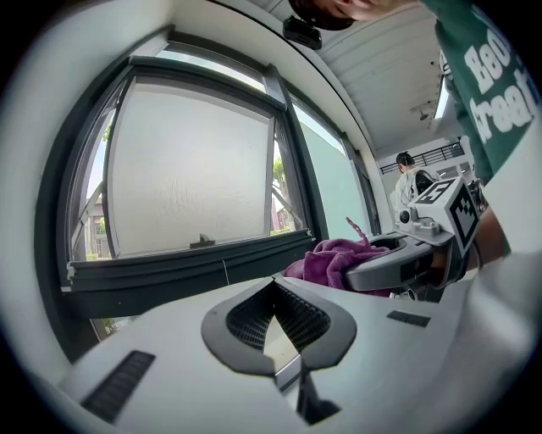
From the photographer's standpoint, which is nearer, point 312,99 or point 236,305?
point 236,305

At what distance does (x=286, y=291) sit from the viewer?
3.28 inches

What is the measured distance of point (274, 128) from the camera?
0.67 m

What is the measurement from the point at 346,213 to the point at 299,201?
852mm

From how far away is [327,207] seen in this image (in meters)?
0.90

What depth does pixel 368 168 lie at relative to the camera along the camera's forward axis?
2.32 m

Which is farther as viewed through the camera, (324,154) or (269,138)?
(324,154)

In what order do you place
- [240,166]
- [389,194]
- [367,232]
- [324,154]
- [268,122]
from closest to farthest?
[240,166] → [268,122] → [324,154] → [367,232] → [389,194]

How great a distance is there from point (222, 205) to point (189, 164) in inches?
8.59

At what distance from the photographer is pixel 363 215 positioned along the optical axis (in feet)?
5.58

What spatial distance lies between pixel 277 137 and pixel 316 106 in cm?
119.2

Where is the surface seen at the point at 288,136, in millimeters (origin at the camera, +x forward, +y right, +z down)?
(620, 86, -431)

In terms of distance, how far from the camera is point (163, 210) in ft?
1.25

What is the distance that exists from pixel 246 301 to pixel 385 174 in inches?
129.62

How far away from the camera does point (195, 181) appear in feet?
1.49

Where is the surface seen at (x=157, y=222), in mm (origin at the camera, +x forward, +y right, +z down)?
(364, -409, 23)

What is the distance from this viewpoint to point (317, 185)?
624mm

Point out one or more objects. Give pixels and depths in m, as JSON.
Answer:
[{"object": "bottom rail", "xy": [196, 269], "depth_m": 0.258}]
